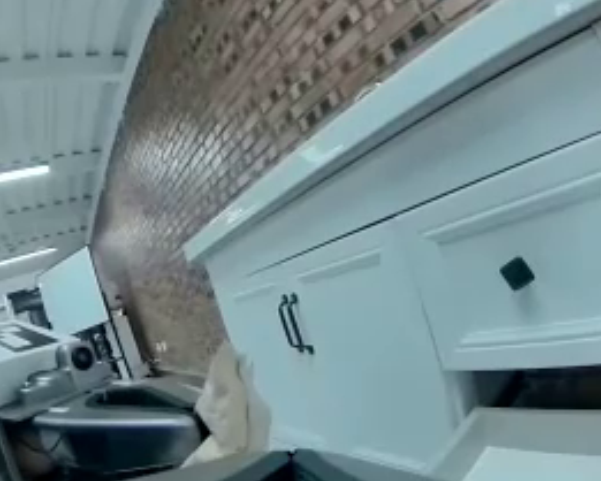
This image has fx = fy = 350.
Query: How far from the camera would you say the open drawer @ (576, 472) is (cm)? Tell me briefly.
Result: Looks like 28.9 cm.
Query: In this picture, how far from the camera is point (408, 245) (cm)? Tell me briefly.
Result: Somewhere near 45.1 cm.
Query: Which is farther out, point (242, 371) or point (291, 139)? Tell me briefly.
Result: The more distant is point (291, 139).
Query: depth from camera for point (58, 222)
Measure in cm. Tell me briefly.
Result: It's about 441.5 cm away.
Query: Of point (187, 21) and point (415, 456), which has the smaller depth? Tell me briefly.
Result: It's point (415, 456).
Query: Looking at this photo, what's the depth of point (70, 224) (cm)? Tell me briefly.
Result: I'd say 455.5 cm.
